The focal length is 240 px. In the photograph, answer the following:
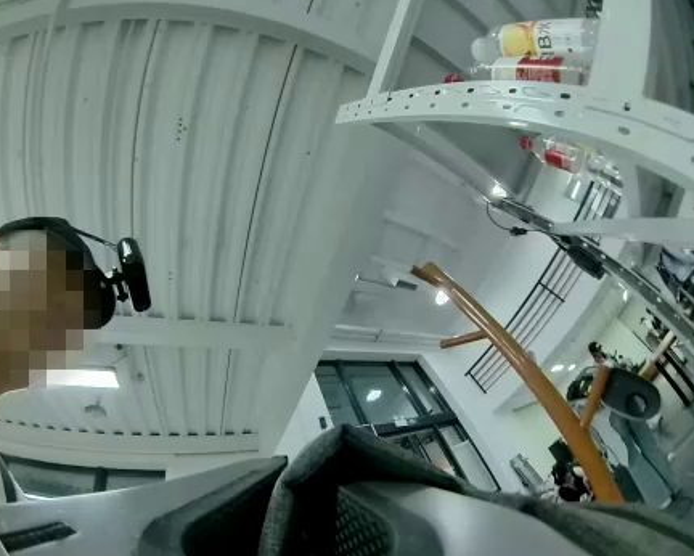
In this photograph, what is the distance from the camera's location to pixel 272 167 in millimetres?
1422

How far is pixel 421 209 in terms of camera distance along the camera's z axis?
4225mm

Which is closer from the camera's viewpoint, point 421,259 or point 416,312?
point 421,259

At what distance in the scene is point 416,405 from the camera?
483.7 cm

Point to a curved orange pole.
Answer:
(542, 391)

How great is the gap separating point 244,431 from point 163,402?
125.3cm

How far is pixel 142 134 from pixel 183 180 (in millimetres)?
362

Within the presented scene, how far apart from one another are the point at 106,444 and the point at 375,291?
5.061 meters

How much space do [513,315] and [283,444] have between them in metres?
5.355

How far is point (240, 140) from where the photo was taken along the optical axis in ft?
4.170

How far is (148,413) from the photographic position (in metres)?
1.815

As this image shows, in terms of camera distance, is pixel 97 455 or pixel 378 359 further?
pixel 378 359

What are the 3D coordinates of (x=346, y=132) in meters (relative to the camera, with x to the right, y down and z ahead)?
(0.020, -0.926, 1.505)

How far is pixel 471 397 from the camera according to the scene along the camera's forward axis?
4.980 meters

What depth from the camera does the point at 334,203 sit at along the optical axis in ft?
5.511

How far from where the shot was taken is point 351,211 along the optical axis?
5.149ft

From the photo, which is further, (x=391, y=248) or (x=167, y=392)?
(x=391, y=248)

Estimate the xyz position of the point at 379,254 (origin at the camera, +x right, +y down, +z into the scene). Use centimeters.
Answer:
(58.8, -41.9, 445.3)
